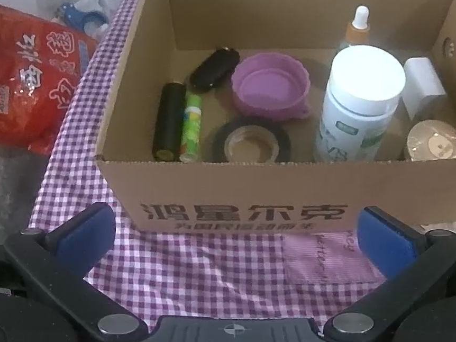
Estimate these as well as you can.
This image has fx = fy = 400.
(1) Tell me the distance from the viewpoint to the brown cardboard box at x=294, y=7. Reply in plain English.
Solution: Roughly 0.357 m.
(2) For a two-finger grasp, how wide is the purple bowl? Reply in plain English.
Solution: Approximately 0.066 m.
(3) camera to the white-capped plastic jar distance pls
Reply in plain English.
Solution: 0.232 m.
